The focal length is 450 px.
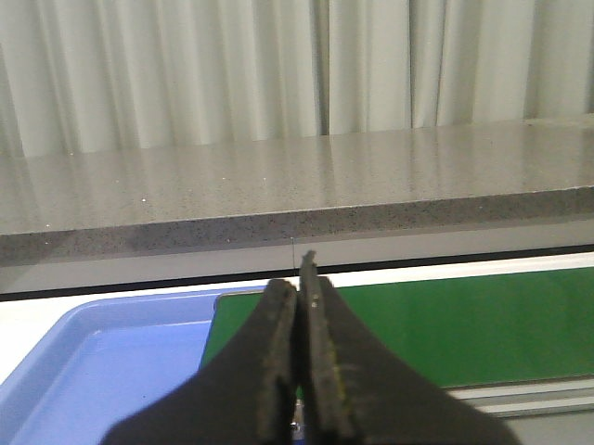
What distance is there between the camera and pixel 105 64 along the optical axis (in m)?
1.112

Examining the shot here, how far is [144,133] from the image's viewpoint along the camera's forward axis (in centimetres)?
117.6

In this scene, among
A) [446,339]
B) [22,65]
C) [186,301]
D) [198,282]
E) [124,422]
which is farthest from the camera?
[22,65]

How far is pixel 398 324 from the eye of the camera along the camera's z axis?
37.6 centimetres

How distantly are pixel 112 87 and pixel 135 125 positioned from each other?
104 millimetres

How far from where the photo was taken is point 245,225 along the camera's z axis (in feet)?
1.990

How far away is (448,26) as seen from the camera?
3.705 ft

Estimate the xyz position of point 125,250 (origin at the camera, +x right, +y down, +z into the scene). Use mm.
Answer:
(-231, 66, 613)

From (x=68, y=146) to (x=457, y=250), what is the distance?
1003 millimetres

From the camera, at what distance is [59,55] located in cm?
109.0

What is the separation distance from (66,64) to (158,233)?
0.712 meters

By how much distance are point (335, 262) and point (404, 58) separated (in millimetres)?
702

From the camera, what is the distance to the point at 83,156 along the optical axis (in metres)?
1.145

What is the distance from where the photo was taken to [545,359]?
32.0 centimetres

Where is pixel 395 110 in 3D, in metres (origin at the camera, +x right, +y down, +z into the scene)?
(0.256, -0.238, 1.189)

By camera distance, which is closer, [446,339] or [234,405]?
[234,405]

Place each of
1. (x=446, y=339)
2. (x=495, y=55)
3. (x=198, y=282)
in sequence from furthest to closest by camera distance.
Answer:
(x=495, y=55) > (x=198, y=282) > (x=446, y=339)

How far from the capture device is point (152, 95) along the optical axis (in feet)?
3.751

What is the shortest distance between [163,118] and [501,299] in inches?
38.38

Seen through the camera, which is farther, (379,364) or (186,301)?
(186,301)

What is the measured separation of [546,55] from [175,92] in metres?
0.944

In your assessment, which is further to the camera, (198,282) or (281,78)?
(281,78)

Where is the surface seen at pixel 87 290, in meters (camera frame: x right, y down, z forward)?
(-0.289, 0.122, 0.631)
